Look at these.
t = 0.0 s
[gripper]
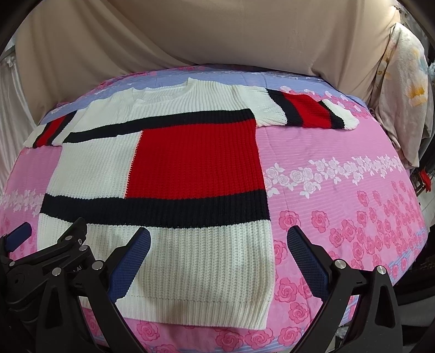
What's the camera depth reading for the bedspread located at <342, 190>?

Approx. 11.1 inches.

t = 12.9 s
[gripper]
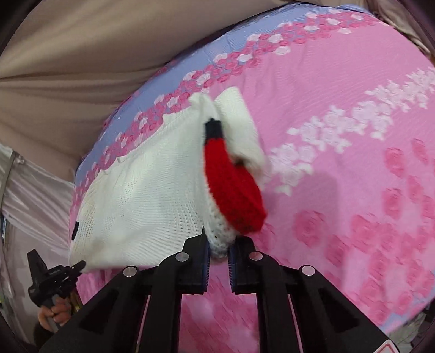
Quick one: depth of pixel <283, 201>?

Approx. 7.0 inches.

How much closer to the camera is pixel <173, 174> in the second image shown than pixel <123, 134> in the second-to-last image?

4.1 inches.

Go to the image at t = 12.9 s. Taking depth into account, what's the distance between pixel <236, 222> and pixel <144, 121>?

Approx. 15.7 inches.

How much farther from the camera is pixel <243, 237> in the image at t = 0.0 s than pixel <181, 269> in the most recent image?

6.0 inches.

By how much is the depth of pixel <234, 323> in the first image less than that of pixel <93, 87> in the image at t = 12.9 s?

12.0 inches.

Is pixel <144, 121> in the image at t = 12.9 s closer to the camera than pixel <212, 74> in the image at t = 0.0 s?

Yep.

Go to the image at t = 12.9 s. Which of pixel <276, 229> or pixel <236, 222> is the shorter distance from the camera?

Pixel <236, 222>.

